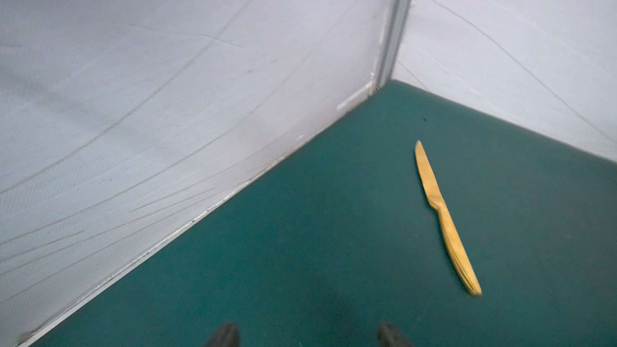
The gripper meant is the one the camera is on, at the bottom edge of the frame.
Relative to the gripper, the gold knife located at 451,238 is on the right.
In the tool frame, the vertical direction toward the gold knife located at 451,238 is down.
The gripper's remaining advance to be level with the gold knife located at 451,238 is 14.8 cm.
